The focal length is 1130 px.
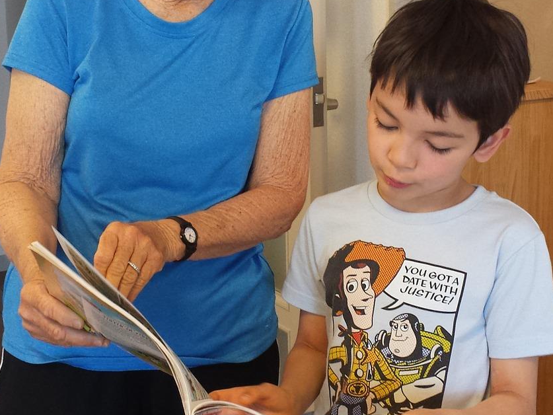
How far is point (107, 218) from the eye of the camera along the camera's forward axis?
4.38 feet

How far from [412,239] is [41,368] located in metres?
0.46

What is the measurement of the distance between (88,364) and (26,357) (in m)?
0.08

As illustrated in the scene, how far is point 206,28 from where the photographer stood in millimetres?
1306

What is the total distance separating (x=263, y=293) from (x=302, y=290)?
0.09 meters

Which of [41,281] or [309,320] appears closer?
[41,281]

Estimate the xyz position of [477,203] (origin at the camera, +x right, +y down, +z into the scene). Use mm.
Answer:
(221, -5, 1253)

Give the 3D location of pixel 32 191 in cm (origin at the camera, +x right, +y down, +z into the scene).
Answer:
(-28, -2, 128)

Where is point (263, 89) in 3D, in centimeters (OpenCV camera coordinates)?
(-1, -14, 134)

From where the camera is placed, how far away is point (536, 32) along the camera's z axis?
3776mm

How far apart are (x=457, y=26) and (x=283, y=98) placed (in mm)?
247

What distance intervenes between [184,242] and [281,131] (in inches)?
8.5

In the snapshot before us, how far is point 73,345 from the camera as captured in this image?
1133 mm

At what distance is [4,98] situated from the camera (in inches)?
184

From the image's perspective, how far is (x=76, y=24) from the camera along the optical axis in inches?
50.1

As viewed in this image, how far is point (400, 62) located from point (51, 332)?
46 centimetres

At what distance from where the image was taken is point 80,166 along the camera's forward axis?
1.32 metres

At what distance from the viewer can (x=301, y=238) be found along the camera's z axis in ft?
4.41

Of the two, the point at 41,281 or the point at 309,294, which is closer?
the point at 41,281

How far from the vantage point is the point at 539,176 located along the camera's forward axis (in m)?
2.38
